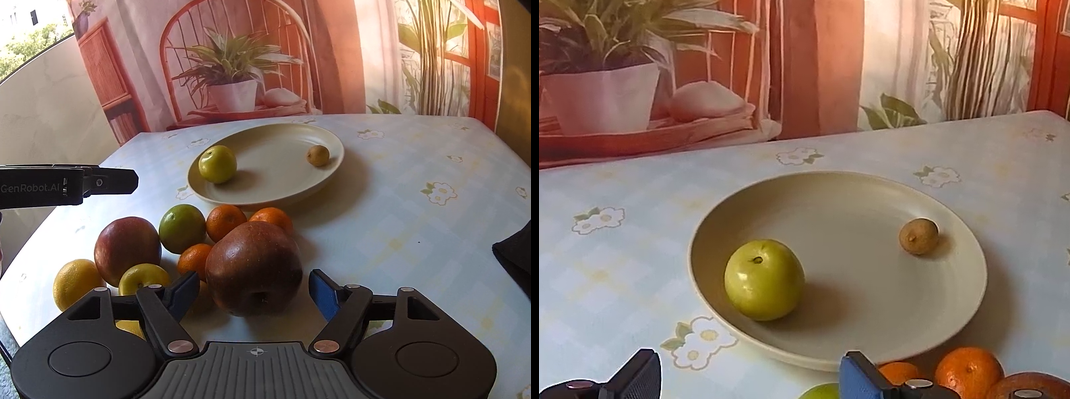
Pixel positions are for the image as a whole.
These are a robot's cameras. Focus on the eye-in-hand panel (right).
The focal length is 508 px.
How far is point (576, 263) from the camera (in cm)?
35.9
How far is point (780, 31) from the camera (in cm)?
55.7
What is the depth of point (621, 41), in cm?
52.3
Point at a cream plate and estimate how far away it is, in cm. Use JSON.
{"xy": [859, 271], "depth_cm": 33.8}
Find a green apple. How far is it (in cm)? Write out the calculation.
Location: (764, 279)
Opposite edges: (764, 240), (764, 322)
Size in pixels = 322 - 240 = 82 px
Actual size: about 4.7 cm
Distance = focal length * actual size / size in pixels = 508 * 4.7 / 82 = 29.1 cm
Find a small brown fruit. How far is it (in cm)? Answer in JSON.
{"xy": [920, 235], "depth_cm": 33.5}
